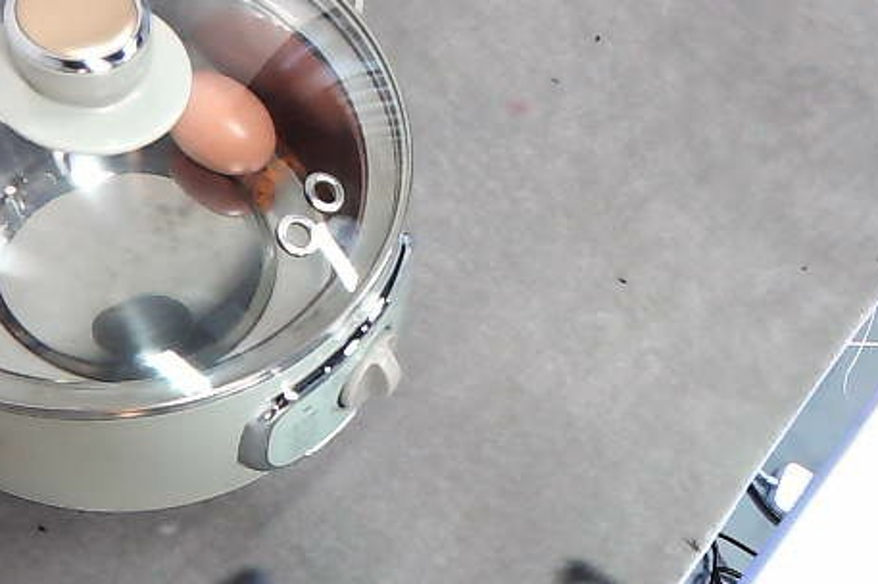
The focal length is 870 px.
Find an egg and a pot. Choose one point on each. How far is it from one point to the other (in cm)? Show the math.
Egg: pixel (225, 127), depth ≈ 41.3 cm
Pot: pixel (100, 323), depth ≈ 43.0 cm
Offset across the image ≈ 11.2 cm
Depth offset = 43.0 - 41.3 = 1.7 cm
Straight-line distance = √(offset across the image² + depth offset²) = √(11.2² + 1.7²) = 11.3 cm
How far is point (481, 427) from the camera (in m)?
0.471
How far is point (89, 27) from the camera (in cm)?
28.4
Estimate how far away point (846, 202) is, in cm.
57.1
